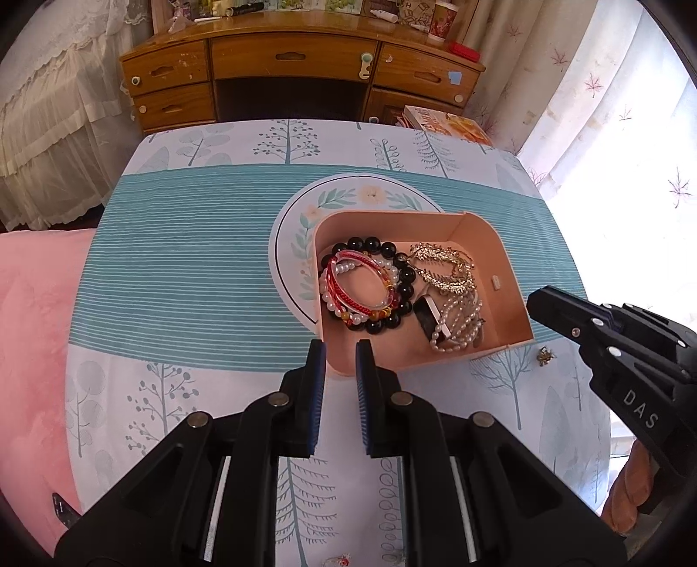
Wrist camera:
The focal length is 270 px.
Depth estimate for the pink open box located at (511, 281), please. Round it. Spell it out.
Eight inches

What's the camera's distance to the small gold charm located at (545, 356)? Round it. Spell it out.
Nine inches

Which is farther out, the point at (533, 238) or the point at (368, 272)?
The point at (533, 238)

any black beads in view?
Yes, there are black beads in view.

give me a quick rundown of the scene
A black two-jaw gripper is over a table with a teal and white tree-print cover, facing an open pink box of beaded bracelets and other jewelry. A second black arm marked DAS comes in from the right, with a hand partly visible near it. Behind the table there's a wooden desk with drawers, and pale curtains hang on the right.

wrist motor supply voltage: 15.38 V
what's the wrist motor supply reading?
15.38 V

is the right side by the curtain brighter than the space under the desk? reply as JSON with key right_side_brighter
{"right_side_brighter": true}

